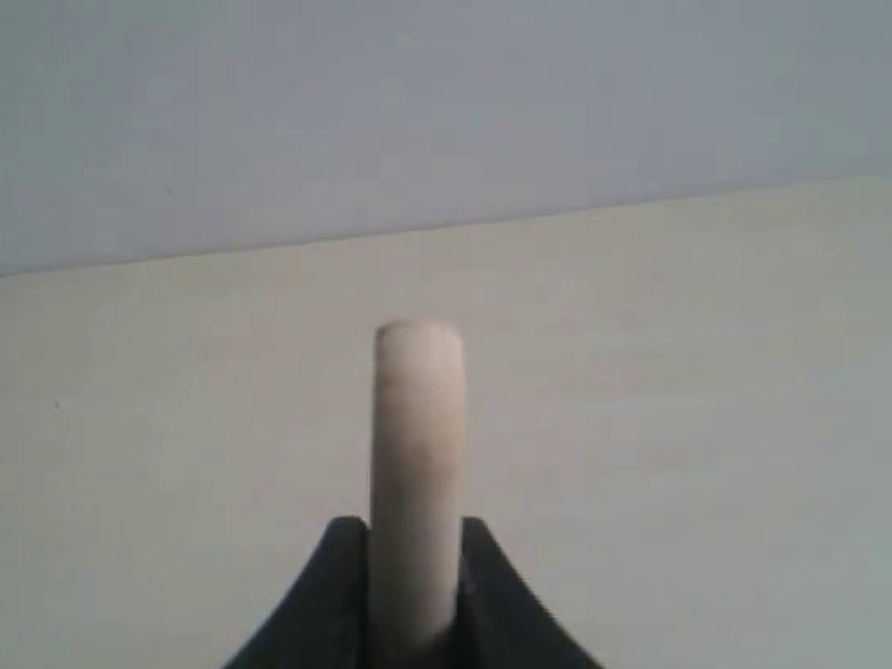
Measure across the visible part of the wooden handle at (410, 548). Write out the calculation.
Real span ≈ 1.0 cm
Opposite edges: (371, 547), (459, 550)
Apparent span = √((459 − 371)² + (550 − 547)²) = 88 px
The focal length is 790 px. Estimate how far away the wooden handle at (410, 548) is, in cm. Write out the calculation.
Distance = focal length × real span / apparent span = 790 × 1.0 / 88 = 9.0 cm
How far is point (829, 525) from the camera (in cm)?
30.8
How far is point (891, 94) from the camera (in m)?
0.457
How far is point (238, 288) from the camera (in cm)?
44.5
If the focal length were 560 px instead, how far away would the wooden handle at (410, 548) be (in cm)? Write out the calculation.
Distance = focal length × real span / apparent span = 560 × 1.0 / 88 = 6.4 cm
